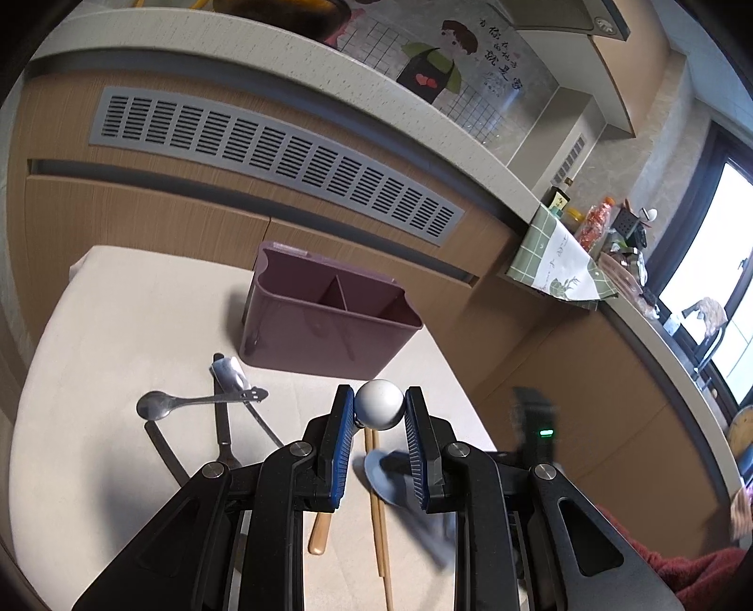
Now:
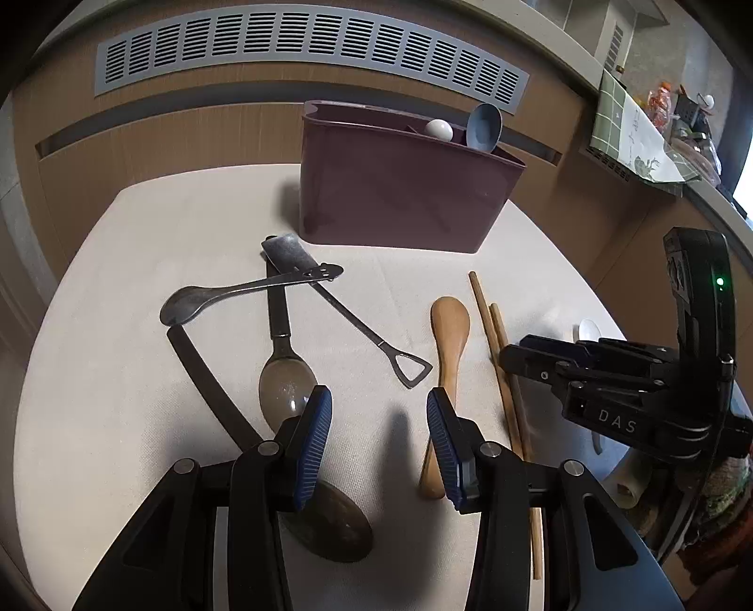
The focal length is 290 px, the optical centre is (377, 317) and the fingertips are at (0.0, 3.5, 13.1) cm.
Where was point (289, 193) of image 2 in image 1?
[235, 304]
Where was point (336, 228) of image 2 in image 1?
[268, 352]
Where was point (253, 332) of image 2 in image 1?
[206, 436]
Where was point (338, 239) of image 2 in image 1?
[268, 362]
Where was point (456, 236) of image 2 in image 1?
[361, 365]
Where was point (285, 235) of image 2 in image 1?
[229, 355]
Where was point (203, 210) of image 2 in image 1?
[165, 308]
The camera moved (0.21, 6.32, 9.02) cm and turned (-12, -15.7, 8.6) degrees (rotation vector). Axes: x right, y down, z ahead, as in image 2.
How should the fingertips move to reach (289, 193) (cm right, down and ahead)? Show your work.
In image 1: (235, 304)
Lens distortion: too large to triangulate
Estimated depth ≈ 27.7 cm
Right of the camera ≈ -9.4 cm
Down from the camera ≈ -13.1 cm
From the fingertips = (right, down, depth) − fingertips = (-9.4, -13.1, 27.7) − (0.0, 3.5, 13.1) = (-9.4, -16.6, 14.6) cm
Between the fingers? no
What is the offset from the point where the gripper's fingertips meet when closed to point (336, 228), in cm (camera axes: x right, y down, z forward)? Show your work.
In image 1: (268, 352)
Lens distortion: too large to triangulate
Estimated depth ≈ 22.2 cm
Right of the camera ≈ -3.3 cm
Down from the camera ≈ -7.1 cm
From the fingertips = (right, down, depth) − fingertips = (-3.3, -7.1, 22.2) − (0.0, 3.5, 13.1) = (-3.3, -10.6, 9.1) cm
Between the fingers? no
